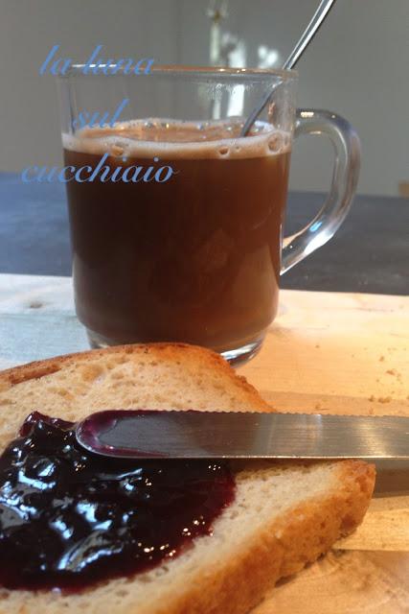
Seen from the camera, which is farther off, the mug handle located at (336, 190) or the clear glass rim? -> the mug handle
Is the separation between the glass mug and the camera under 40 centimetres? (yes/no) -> yes
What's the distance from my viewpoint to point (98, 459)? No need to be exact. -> approximately 23 centimetres
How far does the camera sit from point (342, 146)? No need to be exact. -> approximately 32 centimetres
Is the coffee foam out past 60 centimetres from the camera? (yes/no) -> no
